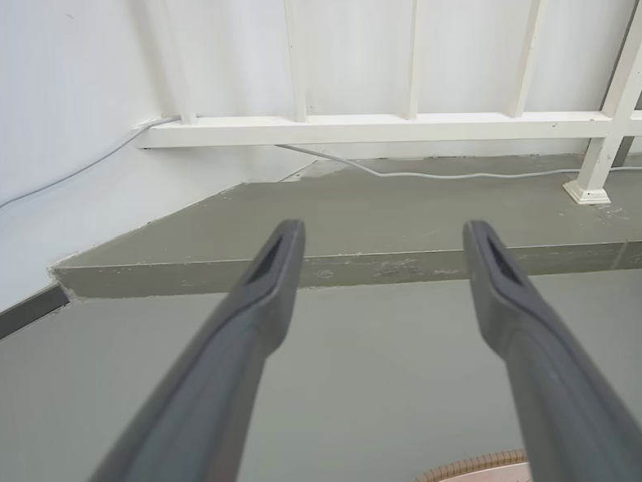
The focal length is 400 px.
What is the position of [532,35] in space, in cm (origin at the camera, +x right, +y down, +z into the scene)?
(33.3, -32.7, 56.6)

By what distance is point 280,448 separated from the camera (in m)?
0.523

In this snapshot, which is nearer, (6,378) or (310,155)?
(6,378)

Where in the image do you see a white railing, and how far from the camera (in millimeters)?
[419,123], 654 millimeters

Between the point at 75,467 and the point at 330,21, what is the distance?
83.2cm

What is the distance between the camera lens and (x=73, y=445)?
55.0 cm

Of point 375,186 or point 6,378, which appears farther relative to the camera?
point 375,186

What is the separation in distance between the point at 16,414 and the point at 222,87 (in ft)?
1.953

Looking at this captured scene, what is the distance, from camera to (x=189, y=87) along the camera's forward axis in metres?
0.688

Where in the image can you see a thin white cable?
[469,176]

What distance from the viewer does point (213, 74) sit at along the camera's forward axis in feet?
2.359

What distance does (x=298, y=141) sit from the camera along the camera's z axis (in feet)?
2.247

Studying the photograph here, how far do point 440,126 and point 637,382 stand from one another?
494 millimetres

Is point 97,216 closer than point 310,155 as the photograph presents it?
Yes

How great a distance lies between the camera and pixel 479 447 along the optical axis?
19.47 inches

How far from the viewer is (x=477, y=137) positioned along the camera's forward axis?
66.2 cm

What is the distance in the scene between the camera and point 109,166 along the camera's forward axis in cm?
67.6

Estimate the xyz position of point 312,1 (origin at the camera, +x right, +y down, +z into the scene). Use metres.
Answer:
(-0.020, -0.473, 0.746)

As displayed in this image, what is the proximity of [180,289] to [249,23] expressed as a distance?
1.649 ft
